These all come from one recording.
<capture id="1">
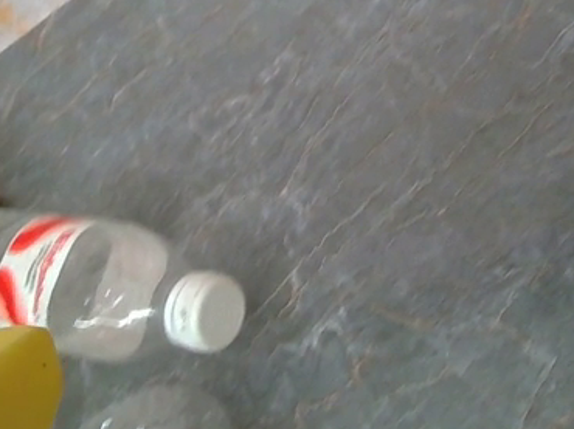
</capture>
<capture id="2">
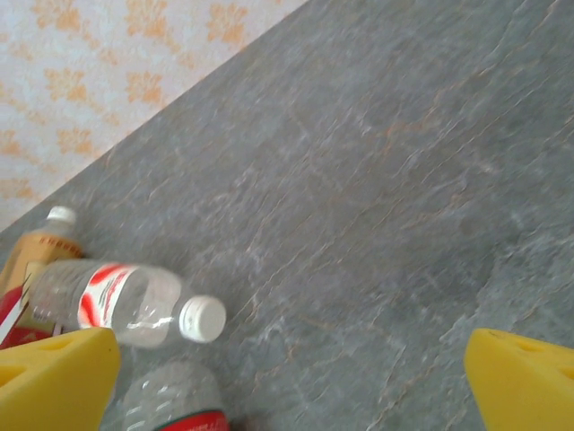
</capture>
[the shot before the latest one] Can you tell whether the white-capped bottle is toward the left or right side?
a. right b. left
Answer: b. left
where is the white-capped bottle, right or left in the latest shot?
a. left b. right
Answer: a. left
